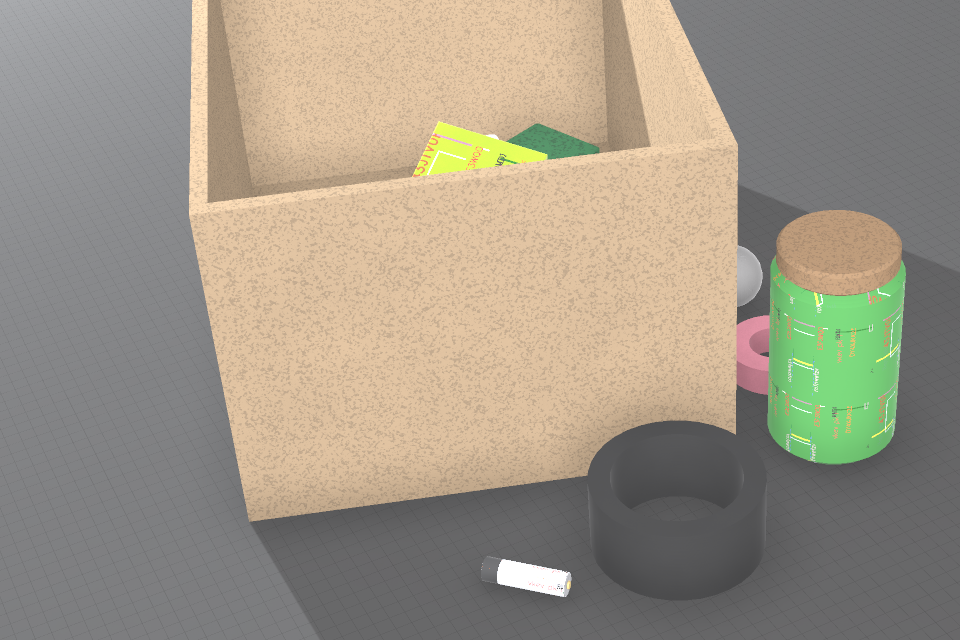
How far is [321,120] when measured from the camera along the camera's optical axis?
1410mm

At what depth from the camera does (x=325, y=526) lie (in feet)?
3.645

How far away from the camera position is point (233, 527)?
1.116 m

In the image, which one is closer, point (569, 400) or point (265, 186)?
point (569, 400)

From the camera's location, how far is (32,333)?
1300 mm

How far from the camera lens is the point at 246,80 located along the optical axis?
1383 mm

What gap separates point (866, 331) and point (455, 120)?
466 mm

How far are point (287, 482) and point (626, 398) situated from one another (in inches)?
8.21

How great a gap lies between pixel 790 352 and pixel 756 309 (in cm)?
17.8

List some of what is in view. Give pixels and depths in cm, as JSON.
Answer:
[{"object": "battery", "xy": [526, 576], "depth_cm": 104.5}]

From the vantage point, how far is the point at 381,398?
1078 millimetres

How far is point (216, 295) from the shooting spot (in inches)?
40.30

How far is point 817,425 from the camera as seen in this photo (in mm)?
1100

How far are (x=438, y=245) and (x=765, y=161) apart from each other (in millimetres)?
467

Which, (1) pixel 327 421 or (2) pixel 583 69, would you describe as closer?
(1) pixel 327 421

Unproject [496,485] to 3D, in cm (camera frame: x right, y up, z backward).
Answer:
(1.0, -10.1, -112.7)

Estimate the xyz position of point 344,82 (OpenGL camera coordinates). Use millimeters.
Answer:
(-102, 179, -1394)

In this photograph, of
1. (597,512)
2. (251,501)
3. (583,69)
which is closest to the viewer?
(597,512)
